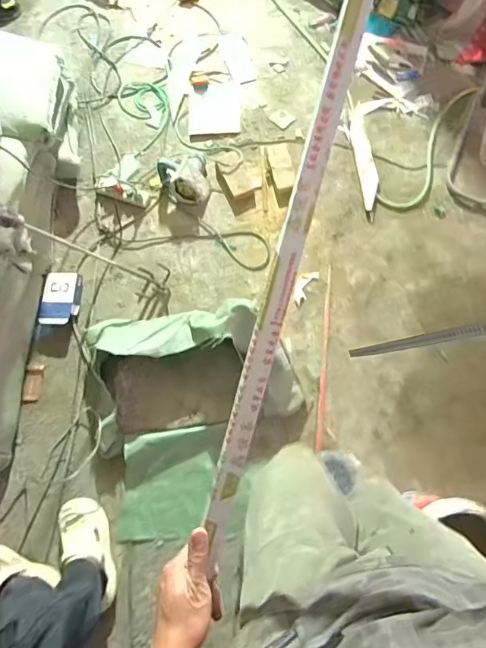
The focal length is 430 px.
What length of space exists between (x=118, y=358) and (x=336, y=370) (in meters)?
0.727

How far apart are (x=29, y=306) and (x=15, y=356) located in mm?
173

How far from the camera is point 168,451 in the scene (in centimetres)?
149.1

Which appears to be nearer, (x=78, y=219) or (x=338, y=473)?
(x=338, y=473)

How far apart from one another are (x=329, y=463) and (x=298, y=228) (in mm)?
1049

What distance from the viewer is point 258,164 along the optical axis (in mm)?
1643

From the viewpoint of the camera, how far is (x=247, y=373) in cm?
52.9

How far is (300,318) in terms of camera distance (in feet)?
5.007

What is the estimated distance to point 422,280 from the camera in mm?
1548

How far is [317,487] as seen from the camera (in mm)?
852

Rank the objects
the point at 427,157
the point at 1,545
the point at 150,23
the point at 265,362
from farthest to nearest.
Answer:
1. the point at 150,23
2. the point at 427,157
3. the point at 1,545
4. the point at 265,362

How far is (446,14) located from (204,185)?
1488 mm

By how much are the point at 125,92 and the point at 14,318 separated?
1085 millimetres

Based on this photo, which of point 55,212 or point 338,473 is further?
point 55,212

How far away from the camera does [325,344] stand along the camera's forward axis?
1.511 m

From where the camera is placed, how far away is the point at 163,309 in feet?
5.160

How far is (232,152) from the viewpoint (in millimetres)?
1658

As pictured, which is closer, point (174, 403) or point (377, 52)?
point (174, 403)

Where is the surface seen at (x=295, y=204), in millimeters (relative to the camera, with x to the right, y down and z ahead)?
(61, -140, 471)

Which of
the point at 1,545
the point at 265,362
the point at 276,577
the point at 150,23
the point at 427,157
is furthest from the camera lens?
the point at 150,23

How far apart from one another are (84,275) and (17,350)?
333 millimetres

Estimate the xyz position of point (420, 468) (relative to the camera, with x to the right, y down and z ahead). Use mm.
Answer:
(551, 426, 1395)

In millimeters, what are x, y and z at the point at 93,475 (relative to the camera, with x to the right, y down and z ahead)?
(-467, 453, 1476)
